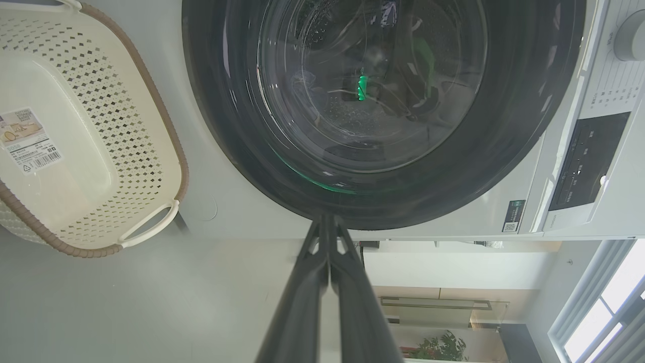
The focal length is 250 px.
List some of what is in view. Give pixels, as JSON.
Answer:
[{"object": "knob", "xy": [632, 35]}, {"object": "basket", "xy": [126, 131]}, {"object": "door", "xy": [503, 150]}]

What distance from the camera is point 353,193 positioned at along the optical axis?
417 millimetres
